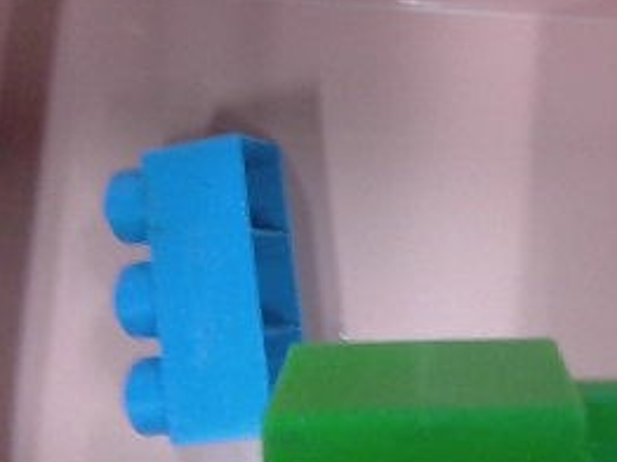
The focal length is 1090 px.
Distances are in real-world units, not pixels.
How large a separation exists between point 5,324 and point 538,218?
0.203 meters

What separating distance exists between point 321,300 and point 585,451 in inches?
9.83

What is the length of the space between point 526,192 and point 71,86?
175 mm

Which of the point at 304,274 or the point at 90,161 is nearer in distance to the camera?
the point at 304,274

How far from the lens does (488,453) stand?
0.128m

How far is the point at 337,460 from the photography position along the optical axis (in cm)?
12.9

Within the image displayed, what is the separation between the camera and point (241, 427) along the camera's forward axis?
0.346 meters

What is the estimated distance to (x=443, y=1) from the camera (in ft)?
1.165

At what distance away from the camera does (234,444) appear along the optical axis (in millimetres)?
386

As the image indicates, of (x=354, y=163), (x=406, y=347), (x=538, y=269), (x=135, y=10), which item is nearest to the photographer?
(x=406, y=347)

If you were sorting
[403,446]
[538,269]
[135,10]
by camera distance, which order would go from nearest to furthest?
[403,446], [538,269], [135,10]

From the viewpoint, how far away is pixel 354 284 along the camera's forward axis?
0.371 meters

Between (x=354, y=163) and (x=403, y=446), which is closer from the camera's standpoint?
(x=403, y=446)

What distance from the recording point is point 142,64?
1.323ft

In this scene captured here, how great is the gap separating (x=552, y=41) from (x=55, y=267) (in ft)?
0.652

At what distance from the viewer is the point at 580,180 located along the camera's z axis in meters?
0.343

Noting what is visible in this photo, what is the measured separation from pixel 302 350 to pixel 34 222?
0.284m

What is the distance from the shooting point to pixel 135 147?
40.4 centimetres

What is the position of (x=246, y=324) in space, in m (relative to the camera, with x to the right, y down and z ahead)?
(-0.019, 0.029, 0.347)

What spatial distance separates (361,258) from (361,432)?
243mm

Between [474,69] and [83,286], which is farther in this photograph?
[83,286]

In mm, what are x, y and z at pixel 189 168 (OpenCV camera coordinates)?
(-38, -20, 354)

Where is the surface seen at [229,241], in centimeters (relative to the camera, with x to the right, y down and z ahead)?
(-2.5, 0.3, 35.0)
